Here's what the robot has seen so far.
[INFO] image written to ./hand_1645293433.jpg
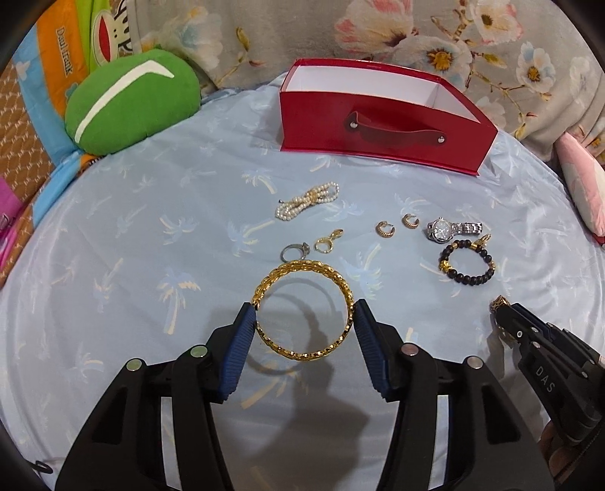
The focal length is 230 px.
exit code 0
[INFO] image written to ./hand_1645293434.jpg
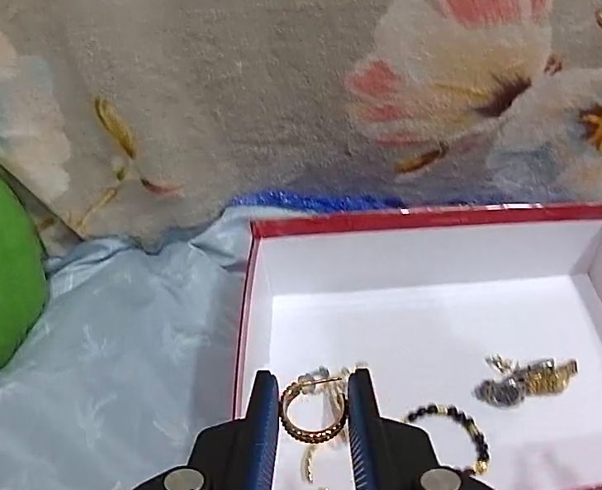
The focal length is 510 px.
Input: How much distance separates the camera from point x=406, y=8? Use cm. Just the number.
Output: 36.1
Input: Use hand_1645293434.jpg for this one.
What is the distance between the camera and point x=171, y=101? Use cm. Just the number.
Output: 43.1
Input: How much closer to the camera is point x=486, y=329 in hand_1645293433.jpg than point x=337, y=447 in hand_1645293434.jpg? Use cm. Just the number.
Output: 21.7
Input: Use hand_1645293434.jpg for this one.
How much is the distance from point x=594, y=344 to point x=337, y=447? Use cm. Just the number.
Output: 24.5
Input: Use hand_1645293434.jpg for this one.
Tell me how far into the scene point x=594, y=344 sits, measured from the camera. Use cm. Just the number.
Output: 39.4
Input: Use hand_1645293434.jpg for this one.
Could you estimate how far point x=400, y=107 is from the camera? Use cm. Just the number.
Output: 43.2
